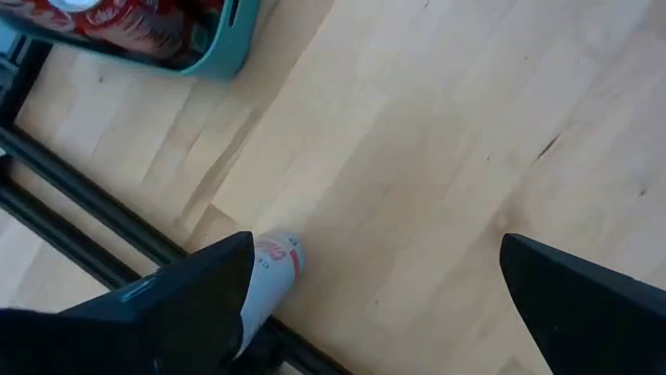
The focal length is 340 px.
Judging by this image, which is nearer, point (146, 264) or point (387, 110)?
point (387, 110)

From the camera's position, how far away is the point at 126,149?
35.9cm

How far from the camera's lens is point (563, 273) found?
0.253ft

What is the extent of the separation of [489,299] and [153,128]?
0.38 metres

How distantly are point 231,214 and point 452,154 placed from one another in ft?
0.75

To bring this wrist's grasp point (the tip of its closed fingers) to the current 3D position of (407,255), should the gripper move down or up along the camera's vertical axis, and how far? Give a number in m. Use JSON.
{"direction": "down", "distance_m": 0.044}

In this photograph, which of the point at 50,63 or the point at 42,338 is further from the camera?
the point at 50,63

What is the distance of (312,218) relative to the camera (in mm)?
338

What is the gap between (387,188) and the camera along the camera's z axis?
326 millimetres

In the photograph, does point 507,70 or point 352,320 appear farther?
point 352,320

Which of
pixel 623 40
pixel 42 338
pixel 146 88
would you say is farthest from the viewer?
pixel 146 88

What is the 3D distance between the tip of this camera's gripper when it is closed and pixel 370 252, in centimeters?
22.8

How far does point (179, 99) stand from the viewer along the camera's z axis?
34.7 cm

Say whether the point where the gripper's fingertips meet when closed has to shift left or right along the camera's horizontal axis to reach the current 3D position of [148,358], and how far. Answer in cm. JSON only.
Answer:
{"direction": "left", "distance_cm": 4.4}

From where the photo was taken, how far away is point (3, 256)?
0.39 metres

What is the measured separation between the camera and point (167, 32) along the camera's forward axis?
272 mm

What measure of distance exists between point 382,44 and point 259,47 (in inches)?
4.75

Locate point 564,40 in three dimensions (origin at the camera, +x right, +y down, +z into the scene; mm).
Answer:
(204, -134, 297)

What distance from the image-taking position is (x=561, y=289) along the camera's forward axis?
78mm

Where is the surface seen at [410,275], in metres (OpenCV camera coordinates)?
(0.073, 0.083, 0.329)

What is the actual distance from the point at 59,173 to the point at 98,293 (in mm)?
137

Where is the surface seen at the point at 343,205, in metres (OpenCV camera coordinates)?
(0.008, 0.015, 0.333)

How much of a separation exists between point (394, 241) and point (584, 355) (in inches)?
10.10

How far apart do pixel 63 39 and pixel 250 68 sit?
16.3 cm

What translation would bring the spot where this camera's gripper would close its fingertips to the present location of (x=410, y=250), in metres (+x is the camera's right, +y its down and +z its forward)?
(0.062, 0.039, 0.218)

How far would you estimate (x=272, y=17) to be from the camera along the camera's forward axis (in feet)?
1.08

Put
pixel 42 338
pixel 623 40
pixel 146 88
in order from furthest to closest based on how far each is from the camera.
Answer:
pixel 146 88, pixel 623 40, pixel 42 338
